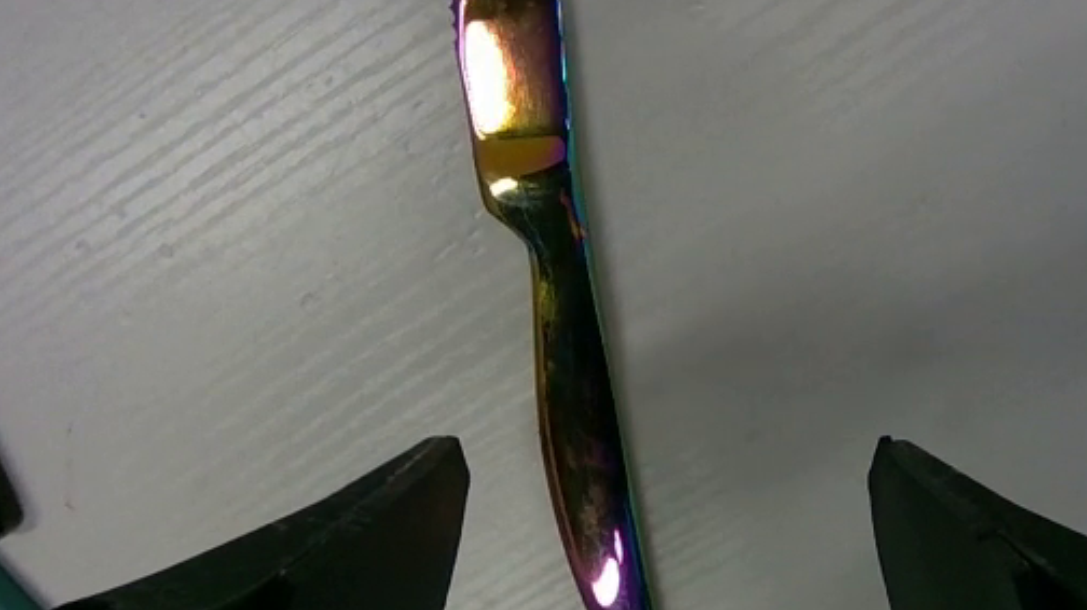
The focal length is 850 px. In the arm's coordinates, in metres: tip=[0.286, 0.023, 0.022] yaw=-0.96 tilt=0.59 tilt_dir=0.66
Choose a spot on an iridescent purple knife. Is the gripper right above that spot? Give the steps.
Iridescent purple knife: at (510, 46)
Going straight down, the gripper lands at: (669, 413)
Gap right in the image ≈ -0.028 m
Gap up in the image ≈ 0.071 m
Image right, in the arm's axes = (cos(yaw), sin(yaw)) = (cos(-0.96), sin(-0.96)) = (0.574, -0.819)
Image up, in the arm's axes = (-sin(yaw), cos(yaw)) = (0.819, 0.574)
Move = gap right * image right + gap up * image up = -0.028 * (0.574, -0.819) + 0.071 * (0.819, 0.574) = (0.042, 0.064) m
Target = tip + move = (0.286, 0.023) + (0.042, 0.064) = (0.328, 0.087) m
Distance to move = sqrt(0.042^2 + 0.064^2) = 0.077 m
Lined up (within 0.02 m)? 0.077 >= 0.02, so no
